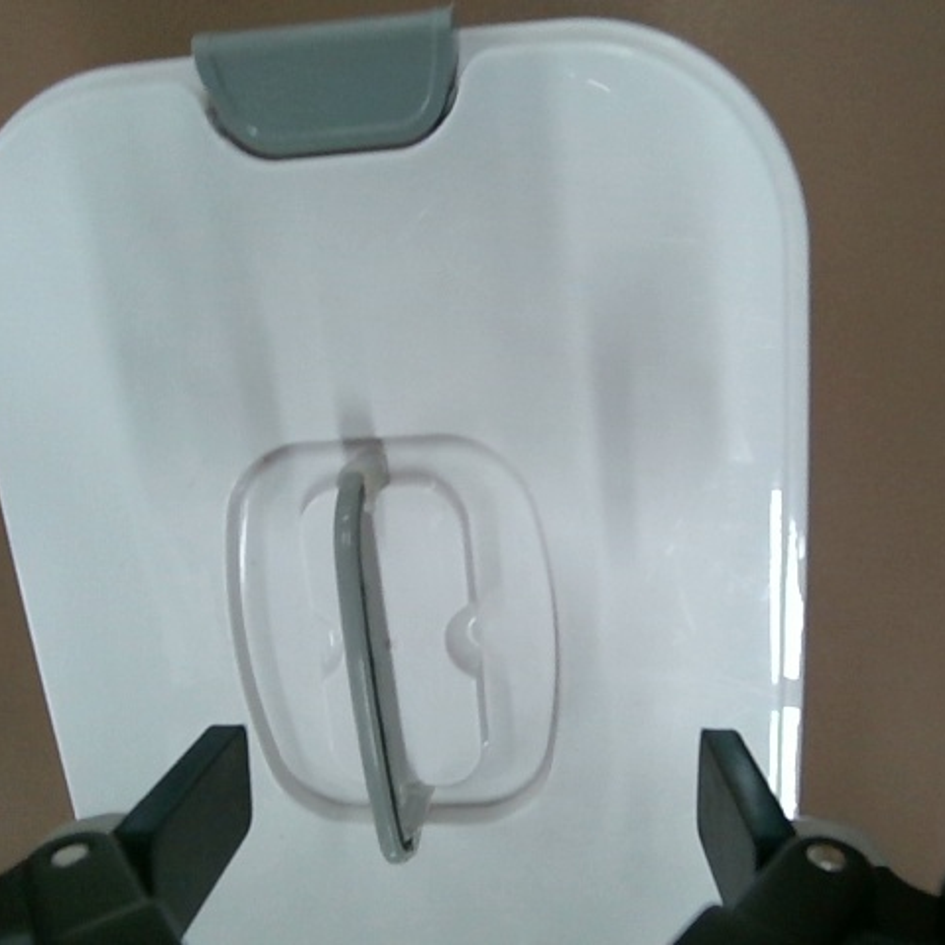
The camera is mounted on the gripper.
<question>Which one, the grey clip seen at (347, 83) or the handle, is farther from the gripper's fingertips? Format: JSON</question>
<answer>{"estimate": "grey clip"}</answer>
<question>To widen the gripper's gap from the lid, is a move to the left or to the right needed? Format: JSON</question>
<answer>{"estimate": "right"}</answer>
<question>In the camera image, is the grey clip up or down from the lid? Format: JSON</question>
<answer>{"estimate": "up"}</answer>
